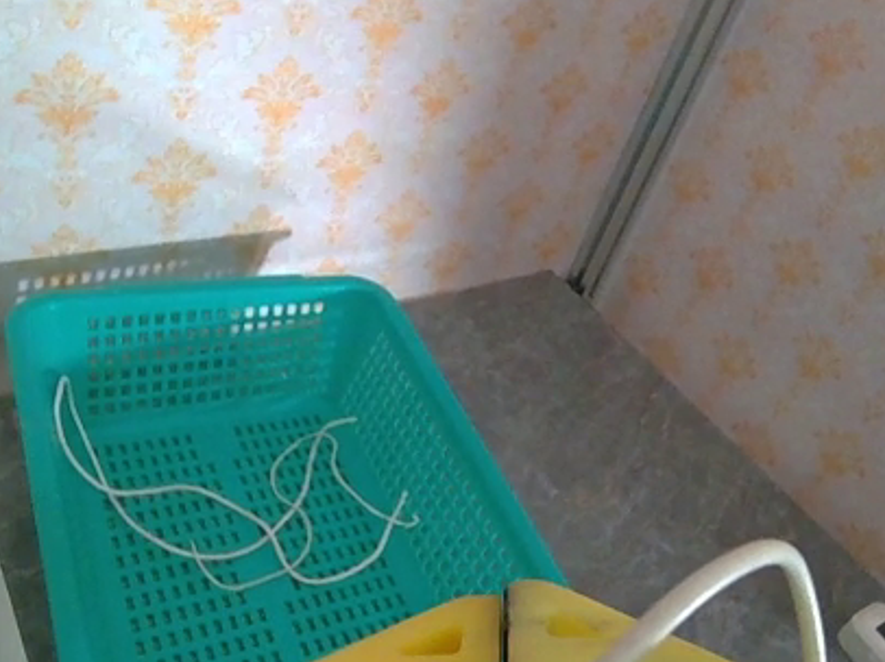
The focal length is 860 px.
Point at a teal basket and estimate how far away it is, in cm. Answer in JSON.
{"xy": [201, 377], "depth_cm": 62.7}
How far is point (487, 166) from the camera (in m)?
0.798
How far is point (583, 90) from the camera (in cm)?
81.0
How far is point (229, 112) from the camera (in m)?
0.595
